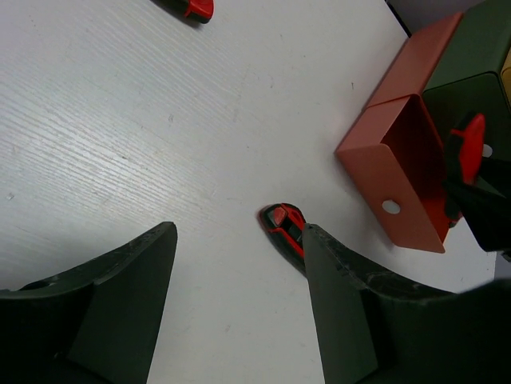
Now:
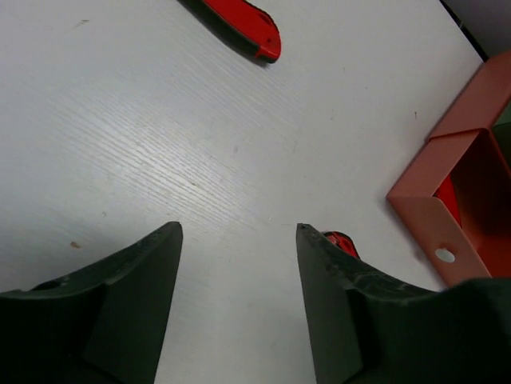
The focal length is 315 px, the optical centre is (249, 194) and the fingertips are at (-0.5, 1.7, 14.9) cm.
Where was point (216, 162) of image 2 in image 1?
[149, 133]
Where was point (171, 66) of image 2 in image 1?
[85, 20]
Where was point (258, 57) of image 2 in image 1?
[188, 15]
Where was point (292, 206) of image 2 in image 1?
[236, 178]
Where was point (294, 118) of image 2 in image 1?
[232, 85]
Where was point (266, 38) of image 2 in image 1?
out of view
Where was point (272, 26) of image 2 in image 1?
out of view
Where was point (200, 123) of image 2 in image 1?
[127, 88]
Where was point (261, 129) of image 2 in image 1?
[197, 96]
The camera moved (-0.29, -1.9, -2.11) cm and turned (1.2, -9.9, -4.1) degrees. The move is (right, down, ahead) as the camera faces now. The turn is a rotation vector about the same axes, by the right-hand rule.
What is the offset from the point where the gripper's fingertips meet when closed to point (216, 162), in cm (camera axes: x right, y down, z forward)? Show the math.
Match in image 1: (149, 133)
Lens distortion: small
Without the rotation = (149, 133) rotated by (-1.2, 9.9, 4.1) degrees = (211, 137)
Parallax in y = 137 − 162 = -25 px
Pixels from centre = 137 − 194 = -57 px
Depth = (focal length × move down − pixels from centre × move ahead) / parallax = (315 × (-1.9) − (-57) × (-2.11)) / (-25) = (-598.5 − 120.27) / (-25) = -718.77 / (-25) = 28.8 cm
Right of the camera = (x − centre x) × depth / focal length = (216 − 249) × 28.8 / 315 = -3.0 cm
Down from the camera = (y − centre y) × depth / focal length = (162 − 194) × 28.8 / 315 = -2.9 cm
From the fingertips = (right, down, depth) − fingertips = (-3.0, -2.9, 28.8) − (-0.5, 1.7, 14.9) = (-2.5, -4.6, 13.9) cm
Would closing now pinch that exact spot? no
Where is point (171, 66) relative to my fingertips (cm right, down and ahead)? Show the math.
Match in image 1: (85, 20)
Lens distortion: small
Without the rotation = (85, 20) rotated by (-1.2, 9.9, 4.1) degrees = (162, 31)
Parallax in y = 31 − 66 = -35 px
Pixels from centre = 31 − 194 = -163 px
Depth = (focal length × move down − pixels from centre × move ahead) / parallax = (315 × (-1.9) − (-163) × (-2.11)) / (-35) = (-598.5 − 343.93) / (-35) = -942.43 / (-35) = 26.9 cm
Right of the camera = (x − centre x) × depth / focal length = (171 − 249) × 26.9 / 315 = -6.7 cm
Down from the camera = (y − centre y) × depth / focal length = (66 − 194) × 26.9 / 315 = -10.9 cm
From the fingertips = (right, down, depth) − fingertips = (-6.7, -10.9, 26.9) − (-0.5, 1.7, 14.9) = (-6.2, -12.6, 12.0) cm
Would closing now pinch that exact spot? no
